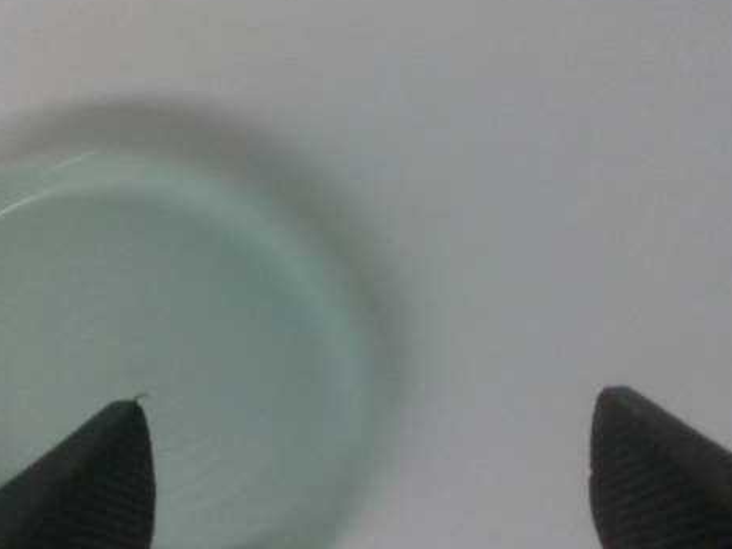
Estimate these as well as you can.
end effector lateral offset to the mint green bowl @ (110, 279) (centimeters; count right as positive): -9.4
forward reach from the fingertips to the mint green bowl (centimeters): 15.4
